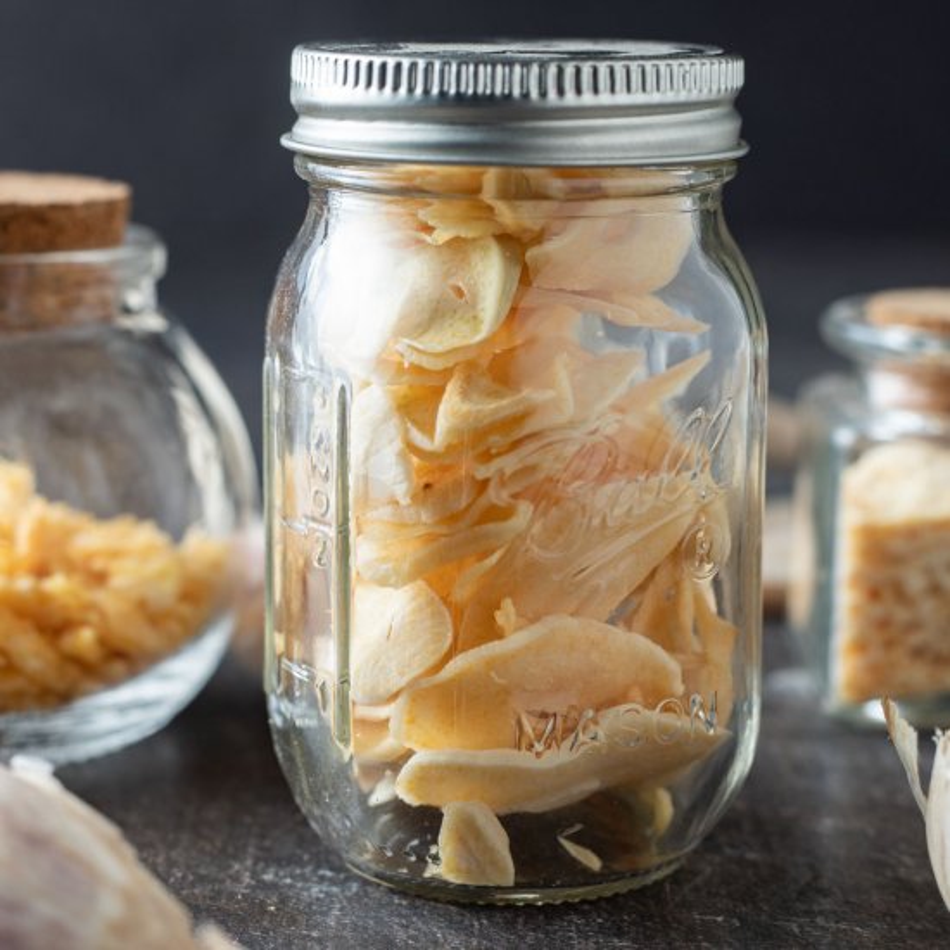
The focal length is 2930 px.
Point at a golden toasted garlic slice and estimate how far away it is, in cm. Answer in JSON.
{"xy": [562, 767], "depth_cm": 31.5}
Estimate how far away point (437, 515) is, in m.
0.31
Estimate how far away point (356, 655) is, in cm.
31.8
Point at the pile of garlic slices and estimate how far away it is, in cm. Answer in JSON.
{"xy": [520, 500], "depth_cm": 31.0}
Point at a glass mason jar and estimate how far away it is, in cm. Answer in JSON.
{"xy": [513, 465], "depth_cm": 30.9}
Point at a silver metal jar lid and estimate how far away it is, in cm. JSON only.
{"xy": [517, 102], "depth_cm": 30.0}
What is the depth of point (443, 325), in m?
0.31
